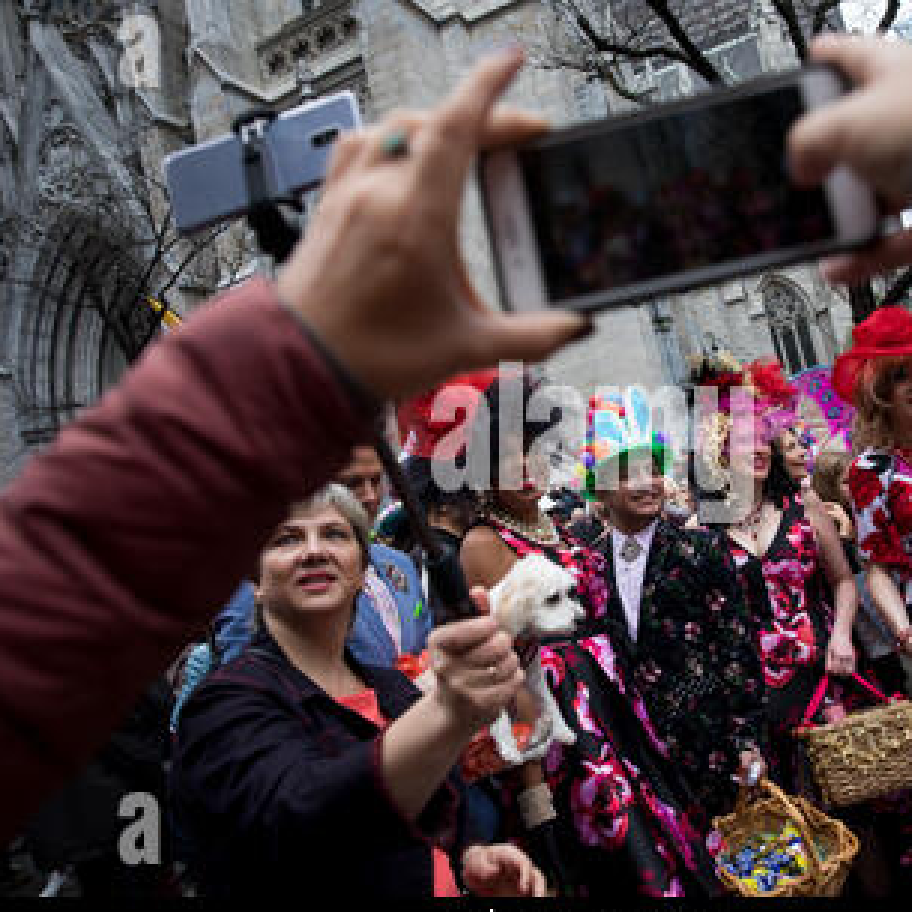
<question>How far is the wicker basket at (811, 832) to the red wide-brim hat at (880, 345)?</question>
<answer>1.24 m</answer>
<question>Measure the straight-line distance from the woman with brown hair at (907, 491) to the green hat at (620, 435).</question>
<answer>0.73 m</answer>
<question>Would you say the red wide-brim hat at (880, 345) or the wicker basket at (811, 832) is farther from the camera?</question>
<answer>the red wide-brim hat</answer>
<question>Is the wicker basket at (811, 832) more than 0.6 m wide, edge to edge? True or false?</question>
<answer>false</answer>
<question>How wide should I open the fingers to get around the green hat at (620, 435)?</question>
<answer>0.26 m</answer>
